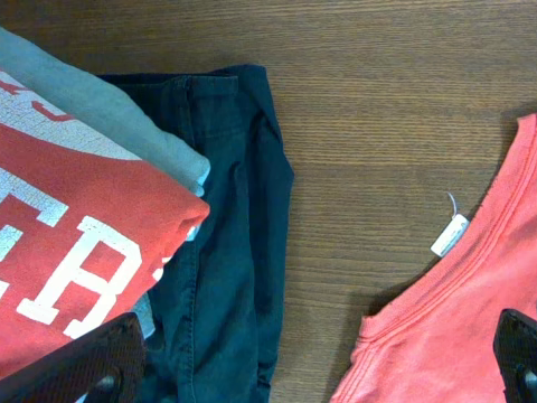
Could you tell me the side and height adjustment to line the gripper up with the grey-blue garment at (71, 88)?
A. left by 14.5 cm / down by 3.9 cm
B. right by 14.5 cm / down by 3.9 cm
C. right by 14.5 cm / up by 3.9 cm
D. left by 14.5 cm / up by 3.9 cm
D. left by 14.5 cm / up by 3.9 cm
Nearest to the fingers out of the white tag and the navy garment at (217, 292)?
A. the navy garment
B. the white tag
A. the navy garment
Advance the TCP 7.4 cm along its approach direction: would it remain short of the grey-blue garment at (71, 88)?
A. Yes
B. No
A. Yes
